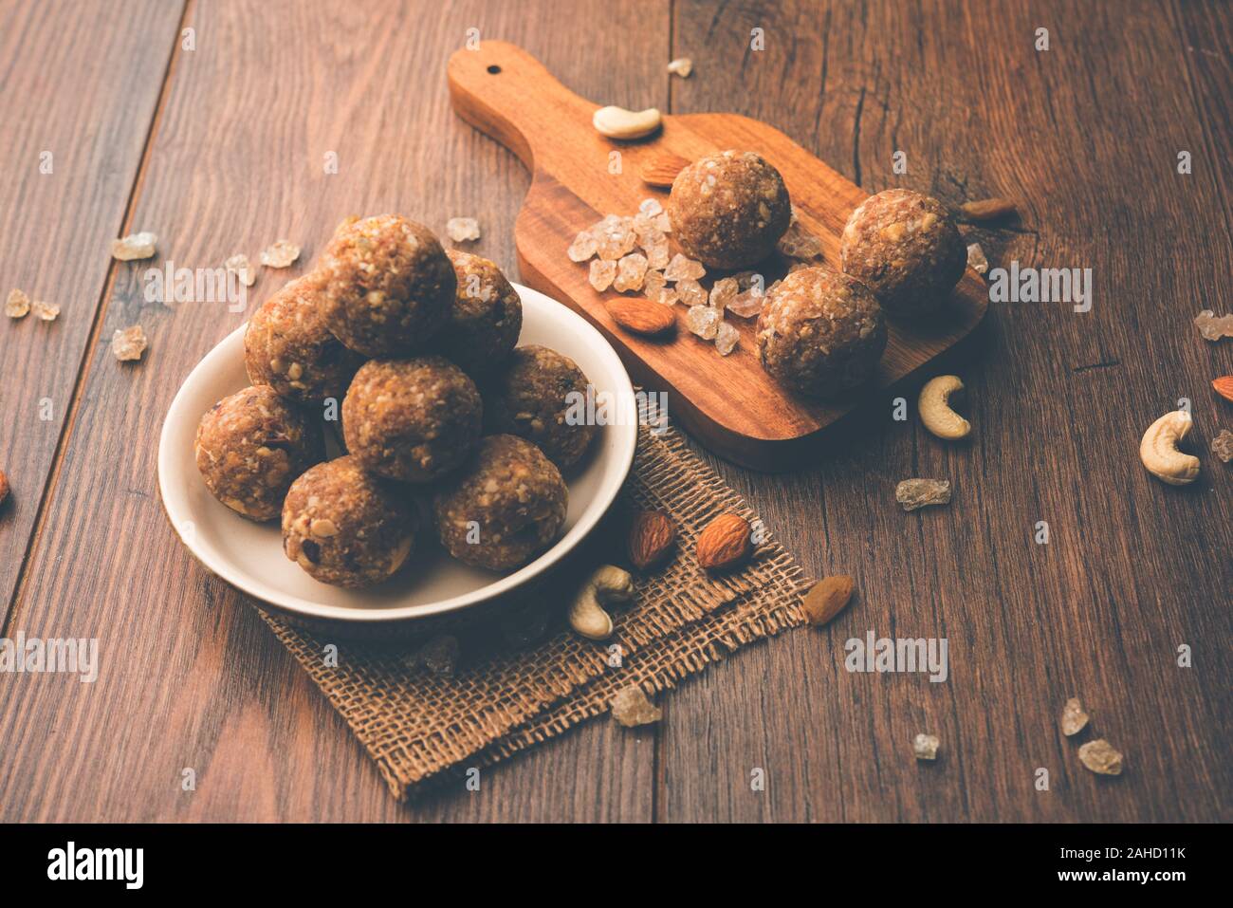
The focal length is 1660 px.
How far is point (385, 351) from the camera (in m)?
0.50
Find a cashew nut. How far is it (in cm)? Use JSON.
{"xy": [1168, 451], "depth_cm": 58.7}
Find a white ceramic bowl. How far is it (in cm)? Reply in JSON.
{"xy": [428, 565], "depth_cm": 54.1}
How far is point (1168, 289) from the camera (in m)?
0.64
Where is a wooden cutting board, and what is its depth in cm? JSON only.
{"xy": [596, 193], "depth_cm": 65.6}
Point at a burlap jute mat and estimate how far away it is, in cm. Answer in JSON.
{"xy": [562, 661], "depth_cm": 54.9}
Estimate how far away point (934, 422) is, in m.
0.60
